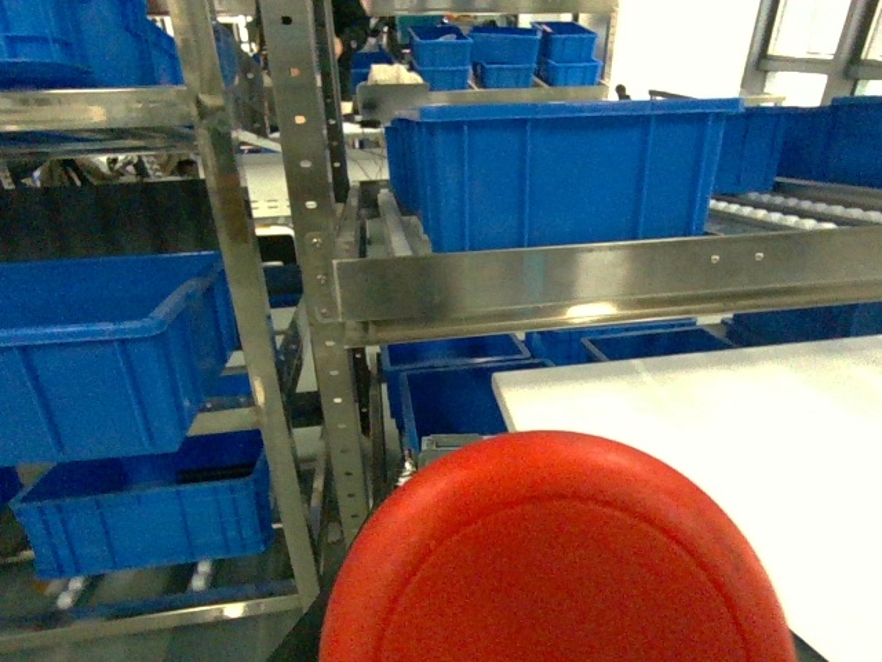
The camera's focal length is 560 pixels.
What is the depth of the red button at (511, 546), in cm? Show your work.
Physical size ~ 5.2 cm
Edges: (352, 546), (751, 546)
Apparent size = 751 - 352 = 399 px
Depth = focal length * physical size / apparent size = 560 * 5.2 / 399 = 7.3 cm
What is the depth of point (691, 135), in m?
0.590
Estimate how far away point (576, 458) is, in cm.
7.3
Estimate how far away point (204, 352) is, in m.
0.752
